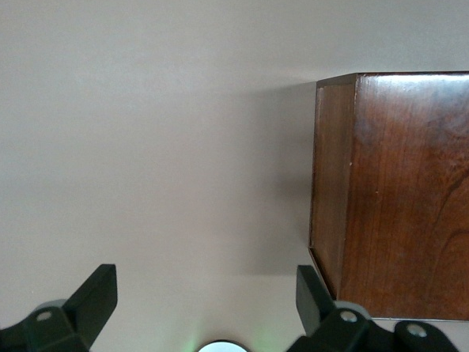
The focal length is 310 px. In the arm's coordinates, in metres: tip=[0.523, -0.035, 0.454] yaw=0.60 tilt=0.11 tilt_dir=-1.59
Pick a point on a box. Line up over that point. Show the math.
Box: at (397, 194)
Going straight down, the gripper lands at: (234, 156)
Offset right in the picture ≈ 0.220 m
Offset up in the picture ≈ -0.021 m
Picture right, in the arm's axes = (cos(yaw), sin(yaw)) = (cos(0.60), sin(0.60)) = (0.825, 0.565)
Picture up, in the arm's axes = (-sin(yaw), cos(yaw)) = (-0.565, 0.825)
Move = offset right × picture right + offset up × picture up = 0.220 × (0.825, 0.565) + (-0.021) × (-0.565, 0.825) = (0.193, 0.107) m
New position = tip + move = (0.523, -0.035) + (0.193, 0.107) = (0.716, 0.072) m
Length of the move = √(0.193² + 0.107²) = 0.221 m
Already lined up (within 0.02 m)? 0.221 ≥ 0.02, so no
